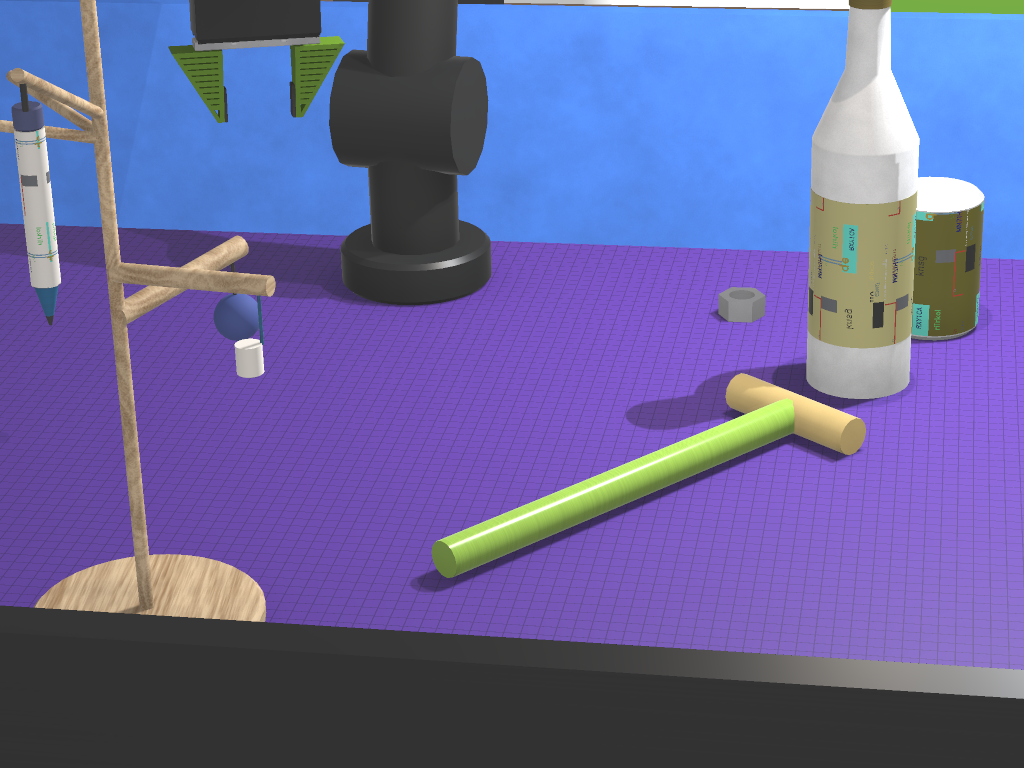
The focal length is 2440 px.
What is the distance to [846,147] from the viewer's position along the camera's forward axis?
1708 millimetres

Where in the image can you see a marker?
[37,204]

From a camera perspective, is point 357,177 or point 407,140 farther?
point 357,177

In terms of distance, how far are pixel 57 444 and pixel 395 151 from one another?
379 millimetres

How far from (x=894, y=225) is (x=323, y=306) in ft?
1.615

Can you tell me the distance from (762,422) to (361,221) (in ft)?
2.456

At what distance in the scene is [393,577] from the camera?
1.544 metres

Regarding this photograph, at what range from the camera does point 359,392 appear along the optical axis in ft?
5.949

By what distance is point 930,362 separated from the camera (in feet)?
6.026

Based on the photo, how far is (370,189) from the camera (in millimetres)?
1980

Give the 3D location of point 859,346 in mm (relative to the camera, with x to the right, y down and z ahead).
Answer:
(251, -27, 1762)

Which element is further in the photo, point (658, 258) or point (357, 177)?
point (357, 177)

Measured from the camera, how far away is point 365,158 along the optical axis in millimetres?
1956

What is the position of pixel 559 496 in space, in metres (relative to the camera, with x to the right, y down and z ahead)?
(0.031, 0.073, 1.586)

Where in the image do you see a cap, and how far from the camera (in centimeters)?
(249, 358), 137.6 centimeters

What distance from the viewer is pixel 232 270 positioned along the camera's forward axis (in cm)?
147.6

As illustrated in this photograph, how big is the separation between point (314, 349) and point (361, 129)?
0.601 ft

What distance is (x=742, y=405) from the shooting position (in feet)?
5.729

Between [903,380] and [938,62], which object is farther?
[938,62]
